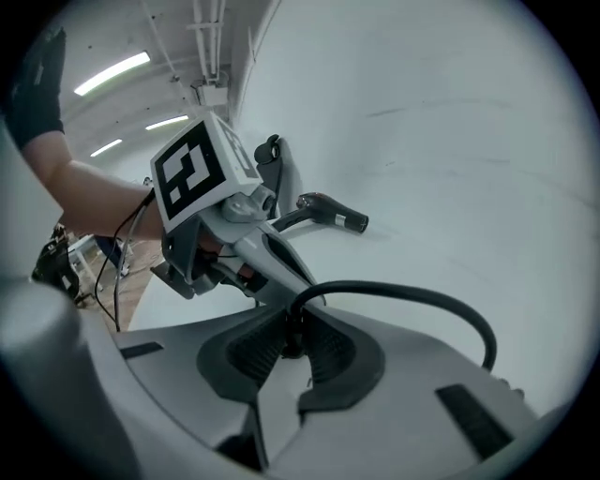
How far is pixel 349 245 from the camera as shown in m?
0.31

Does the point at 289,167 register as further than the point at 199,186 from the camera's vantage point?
Yes

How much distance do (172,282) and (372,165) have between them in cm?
48.3

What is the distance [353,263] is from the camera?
25.6 centimetres

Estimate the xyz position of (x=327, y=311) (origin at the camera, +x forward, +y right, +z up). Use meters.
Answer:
(0.089, 0.019, -0.050)

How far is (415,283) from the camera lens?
19.2cm

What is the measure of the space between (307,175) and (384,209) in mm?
446

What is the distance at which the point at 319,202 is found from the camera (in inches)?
15.96

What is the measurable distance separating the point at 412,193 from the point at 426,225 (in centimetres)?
8.0

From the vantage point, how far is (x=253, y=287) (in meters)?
0.11

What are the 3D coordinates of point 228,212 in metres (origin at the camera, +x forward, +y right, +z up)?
(0.097, -0.052, 0.019)

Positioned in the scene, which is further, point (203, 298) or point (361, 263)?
point (361, 263)

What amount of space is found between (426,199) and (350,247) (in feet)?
0.69

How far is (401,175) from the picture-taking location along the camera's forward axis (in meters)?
0.29

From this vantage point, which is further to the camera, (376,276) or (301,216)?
(301,216)

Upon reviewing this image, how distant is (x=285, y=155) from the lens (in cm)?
85.1

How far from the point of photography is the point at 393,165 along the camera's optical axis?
296mm
